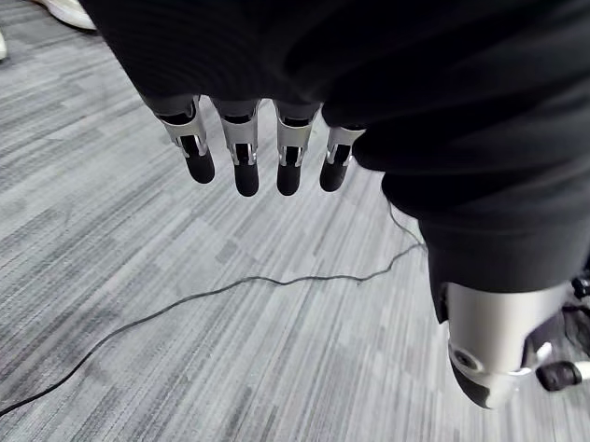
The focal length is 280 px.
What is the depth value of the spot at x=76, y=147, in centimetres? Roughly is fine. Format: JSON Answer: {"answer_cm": 68}
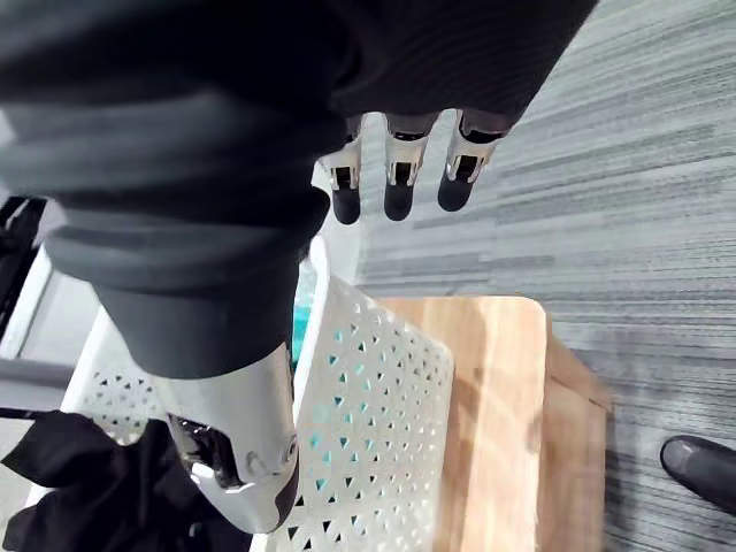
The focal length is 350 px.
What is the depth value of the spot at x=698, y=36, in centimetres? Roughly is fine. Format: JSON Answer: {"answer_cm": 64}
